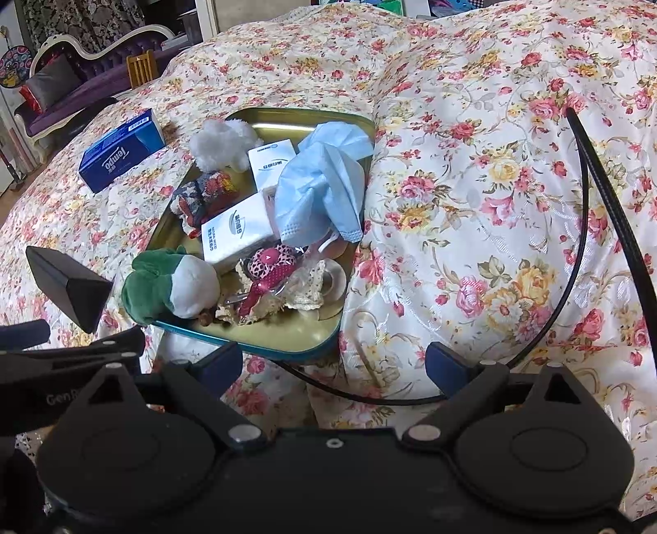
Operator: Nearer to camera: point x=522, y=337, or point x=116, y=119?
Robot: Point x=522, y=337
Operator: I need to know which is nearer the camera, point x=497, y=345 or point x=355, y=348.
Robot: Point x=497, y=345
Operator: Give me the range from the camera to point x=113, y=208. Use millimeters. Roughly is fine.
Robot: 354 millimeters
